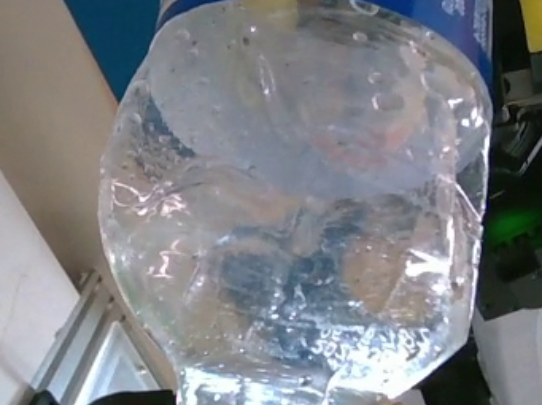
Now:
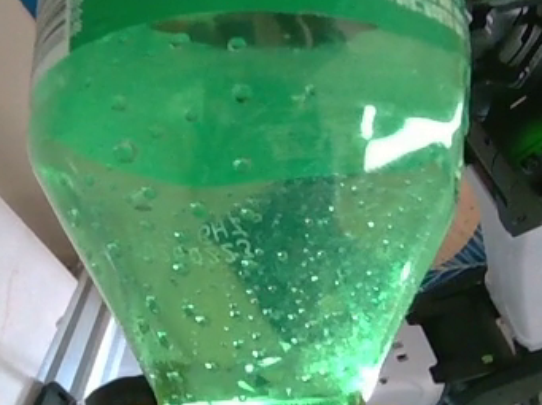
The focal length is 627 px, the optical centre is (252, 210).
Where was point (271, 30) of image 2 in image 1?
moved
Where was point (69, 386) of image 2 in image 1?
[60, 397]
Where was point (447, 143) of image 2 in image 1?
moved
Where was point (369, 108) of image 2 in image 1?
moved
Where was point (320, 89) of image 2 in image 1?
moved
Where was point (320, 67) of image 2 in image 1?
moved
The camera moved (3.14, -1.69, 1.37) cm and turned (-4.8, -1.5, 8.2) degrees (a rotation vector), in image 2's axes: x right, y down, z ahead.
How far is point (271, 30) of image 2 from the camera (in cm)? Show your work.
In image 1: it moved, so can't triangulate
Estimated depth ≈ 6.4 cm
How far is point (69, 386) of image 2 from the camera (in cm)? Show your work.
In image 1: (60, 397)
Lens distortion: small
Corrected for the turn = (60, 397) rotated by (4.8, 1.5, -8.2) degrees = (106, 363)
Parallax in x = 106 - 69 = 37 px
Pixels from centre = 106 - 252 = -146 px
Depth = (focal length · move right - pixels from centre · move ahead) / parallax = (627 · 3.14 - (-146) · 1.37) / 37 = (1968.78 - (-200.02)) / 37 = 2168.8 / 37 = 58.6 cm
